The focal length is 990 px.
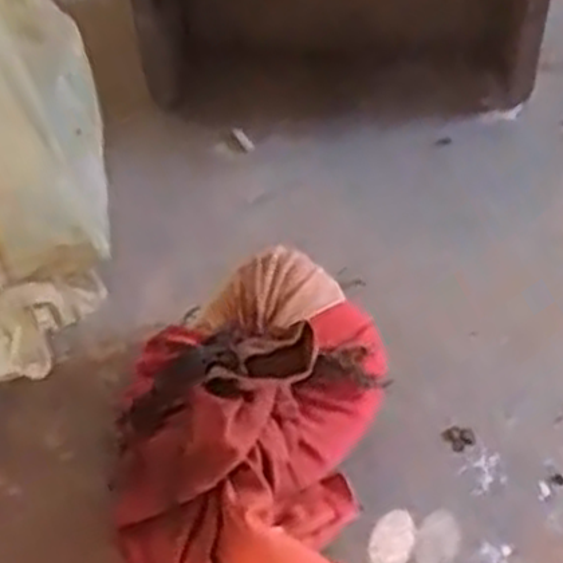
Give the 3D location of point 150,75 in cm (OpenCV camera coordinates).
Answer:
(-13.1, -20.7, 99.5)

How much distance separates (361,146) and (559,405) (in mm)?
302

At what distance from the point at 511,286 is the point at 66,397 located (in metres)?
0.349

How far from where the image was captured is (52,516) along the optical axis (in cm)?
66.6

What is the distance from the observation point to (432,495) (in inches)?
26.10

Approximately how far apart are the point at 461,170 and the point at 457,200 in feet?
0.105

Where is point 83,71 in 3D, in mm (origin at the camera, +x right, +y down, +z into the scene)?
(-157, -168, 791)

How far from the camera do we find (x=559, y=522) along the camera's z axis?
643 mm

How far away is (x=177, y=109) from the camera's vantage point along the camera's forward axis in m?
1.035

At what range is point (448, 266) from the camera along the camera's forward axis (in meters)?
0.788

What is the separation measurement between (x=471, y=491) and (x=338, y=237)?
0.242 m

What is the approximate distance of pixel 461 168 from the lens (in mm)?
846

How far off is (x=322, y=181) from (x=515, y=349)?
22.7cm

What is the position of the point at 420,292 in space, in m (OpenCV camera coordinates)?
(0.110, 0.009, 0.775)

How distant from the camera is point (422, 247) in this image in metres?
0.802

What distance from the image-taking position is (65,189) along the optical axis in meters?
0.679

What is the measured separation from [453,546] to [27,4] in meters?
0.495

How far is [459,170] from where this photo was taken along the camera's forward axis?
2.772ft
